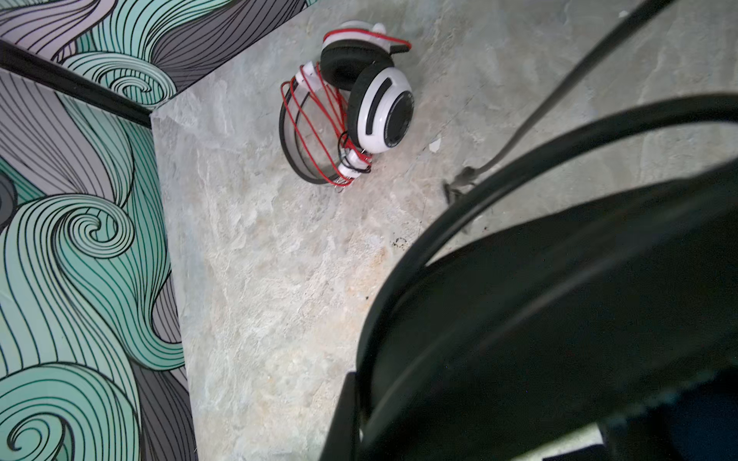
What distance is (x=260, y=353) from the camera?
450 millimetres

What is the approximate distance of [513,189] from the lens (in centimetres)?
6.9

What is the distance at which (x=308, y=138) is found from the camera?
44.2 cm

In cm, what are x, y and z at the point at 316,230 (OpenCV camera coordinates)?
(-7.8, -1.0, 42.7)

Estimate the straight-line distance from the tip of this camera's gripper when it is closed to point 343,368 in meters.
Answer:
0.334

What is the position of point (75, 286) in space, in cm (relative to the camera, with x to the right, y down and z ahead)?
(-48.7, 7.8, 43.7)

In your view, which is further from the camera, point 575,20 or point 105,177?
point 105,177

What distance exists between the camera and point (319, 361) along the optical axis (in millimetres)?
413

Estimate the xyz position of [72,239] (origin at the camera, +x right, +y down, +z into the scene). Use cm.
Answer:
(-50.5, 0.3, 44.7)

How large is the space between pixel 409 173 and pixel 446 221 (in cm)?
32.1

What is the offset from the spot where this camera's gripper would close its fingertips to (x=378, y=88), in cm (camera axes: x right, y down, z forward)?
(1.8, -21.2, 20.5)

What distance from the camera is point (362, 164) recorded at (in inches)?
14.33

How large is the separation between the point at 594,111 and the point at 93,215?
0.808 meters

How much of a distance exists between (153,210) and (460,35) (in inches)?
26.86

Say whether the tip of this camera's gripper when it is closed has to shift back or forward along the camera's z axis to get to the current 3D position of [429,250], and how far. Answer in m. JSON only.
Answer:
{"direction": "back", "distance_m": 0.020}

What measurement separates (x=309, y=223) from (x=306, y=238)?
0.080ft

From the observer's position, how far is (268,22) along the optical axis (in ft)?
1.595

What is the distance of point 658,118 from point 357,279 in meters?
0.358

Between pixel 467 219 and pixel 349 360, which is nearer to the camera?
pixel 467 219

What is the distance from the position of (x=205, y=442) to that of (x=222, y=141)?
533mm

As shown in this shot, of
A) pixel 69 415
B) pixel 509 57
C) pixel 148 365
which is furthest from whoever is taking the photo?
pixel 148 365

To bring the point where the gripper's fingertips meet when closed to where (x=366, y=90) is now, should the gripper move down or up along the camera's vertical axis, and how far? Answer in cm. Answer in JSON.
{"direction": "up", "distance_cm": 21.0}

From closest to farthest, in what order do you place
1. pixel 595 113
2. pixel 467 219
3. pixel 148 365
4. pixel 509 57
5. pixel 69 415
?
pixel 467 219
pixel 595 113
pixel 509 57
pixel 69 415
pixel 148 365

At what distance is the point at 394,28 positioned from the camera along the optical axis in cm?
40.0

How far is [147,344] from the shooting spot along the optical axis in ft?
1.669

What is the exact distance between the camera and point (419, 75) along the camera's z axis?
0.383 m
